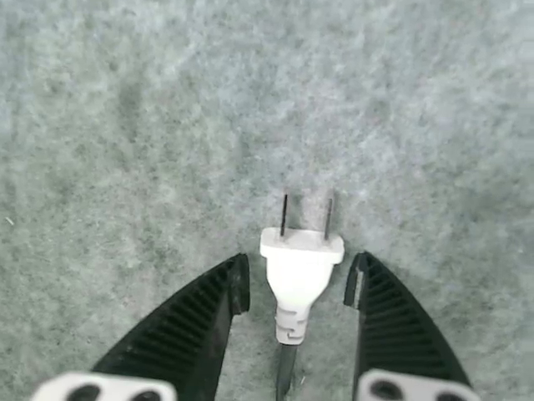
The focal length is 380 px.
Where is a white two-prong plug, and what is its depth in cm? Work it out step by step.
Pixel: (303, 256)
Edges: (267, 275), (341, 260)
Size in pixels = sqrt((341 - 267)^2 + (275 - 260)^2) = 76 px
Real size: about 2.6 cm
Distance = focal length * real size / size in pixels = 380 * 2.6 / 76 = 13.0 cm
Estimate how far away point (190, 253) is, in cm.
14.4
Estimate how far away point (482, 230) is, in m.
0.13
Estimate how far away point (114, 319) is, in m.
0.16
